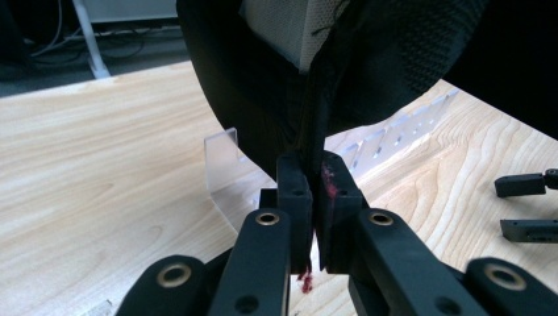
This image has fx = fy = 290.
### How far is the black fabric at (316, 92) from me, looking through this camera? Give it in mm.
The black fabric at (316, 92) is at a depth of 84 mm.

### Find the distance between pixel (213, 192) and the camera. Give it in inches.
Along the camera's viewing axis, pixel (213, 192) is 10 in out.

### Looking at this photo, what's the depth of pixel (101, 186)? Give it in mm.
Pixel (101, 186) appears at a camera distance of 249 mm.

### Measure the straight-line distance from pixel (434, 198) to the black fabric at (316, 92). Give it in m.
Going straight from pixel (434, 198) to the black fabric at (316, 92) covers 0.27 m.

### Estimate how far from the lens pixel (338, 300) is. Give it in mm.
In this image, the depth of pixel (338, 300) is roughly 211 mm.

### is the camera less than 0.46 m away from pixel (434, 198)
yep

